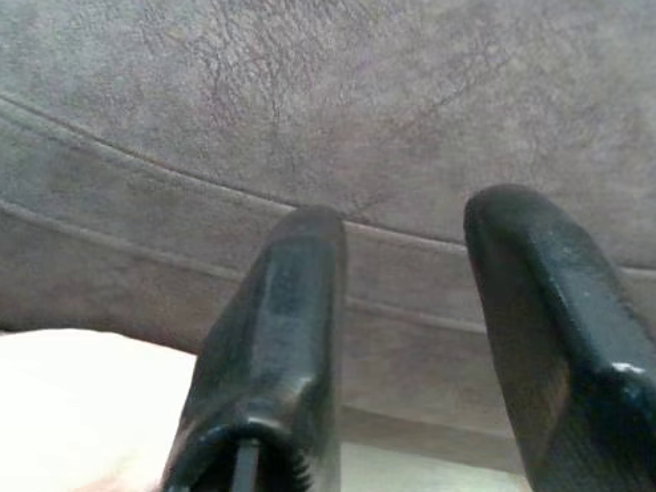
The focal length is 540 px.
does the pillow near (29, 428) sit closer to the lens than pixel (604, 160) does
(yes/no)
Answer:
No
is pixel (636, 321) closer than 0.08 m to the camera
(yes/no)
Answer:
Yes
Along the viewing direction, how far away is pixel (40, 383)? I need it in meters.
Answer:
0.236 m
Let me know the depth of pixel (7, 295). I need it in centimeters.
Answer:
25.8 cm
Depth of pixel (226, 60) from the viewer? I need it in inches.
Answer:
8.1 in
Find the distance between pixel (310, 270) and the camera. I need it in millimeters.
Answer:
72 mm
